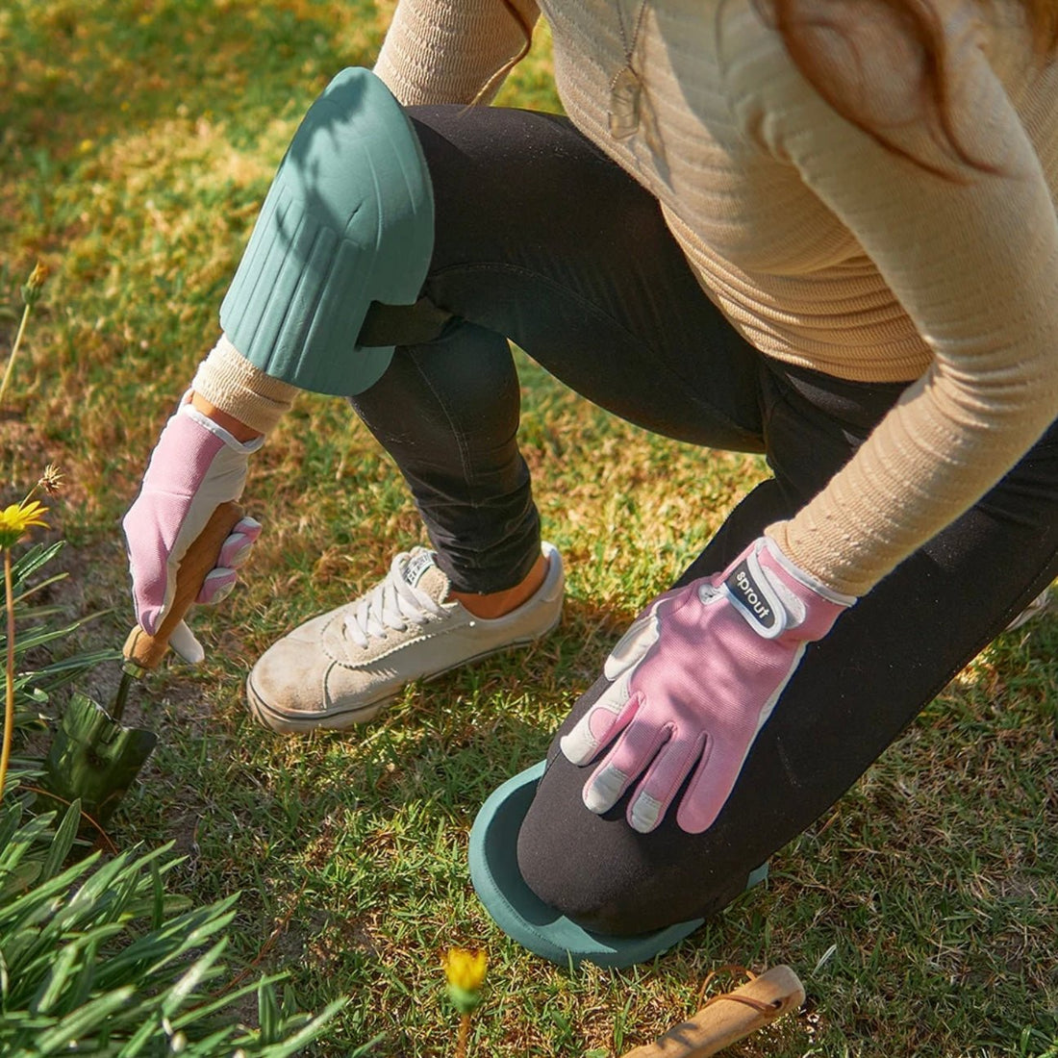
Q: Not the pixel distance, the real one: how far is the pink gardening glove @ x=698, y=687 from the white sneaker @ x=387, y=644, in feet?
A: 1.1ft
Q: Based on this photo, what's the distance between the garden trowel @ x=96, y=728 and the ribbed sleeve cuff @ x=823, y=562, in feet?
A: 1.7ft
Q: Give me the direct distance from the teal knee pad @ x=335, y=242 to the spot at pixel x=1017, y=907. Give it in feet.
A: 2.2ft
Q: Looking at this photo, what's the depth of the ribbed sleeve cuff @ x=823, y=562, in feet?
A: 3.7ft
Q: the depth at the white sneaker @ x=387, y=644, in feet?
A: 4.7ft
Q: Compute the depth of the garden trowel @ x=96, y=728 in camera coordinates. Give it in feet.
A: 4.3ft
